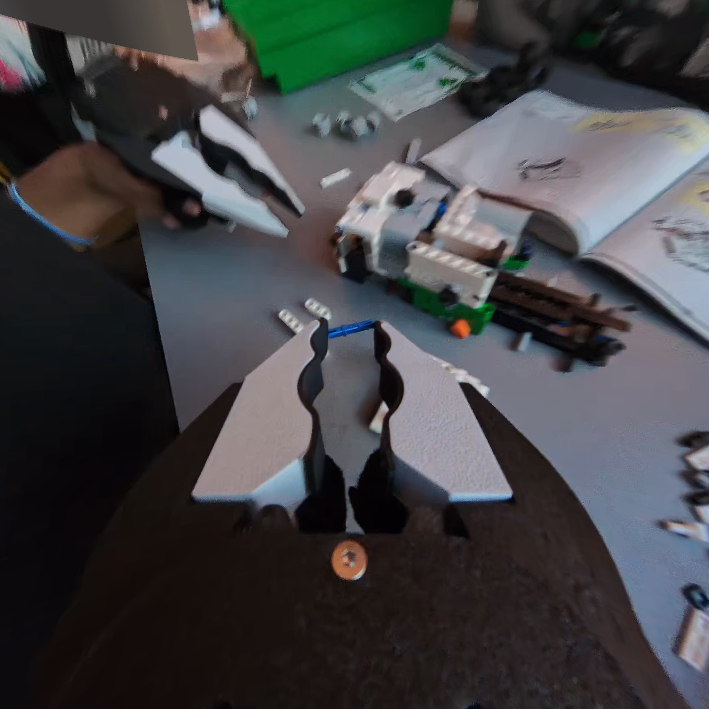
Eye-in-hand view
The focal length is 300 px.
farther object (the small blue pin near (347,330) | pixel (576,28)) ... Pixel (576,28).
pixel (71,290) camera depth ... 8.5 inches.
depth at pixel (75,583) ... 5.7 inches.
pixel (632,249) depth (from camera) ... 8.9 inches.
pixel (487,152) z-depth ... 12.1 inches.
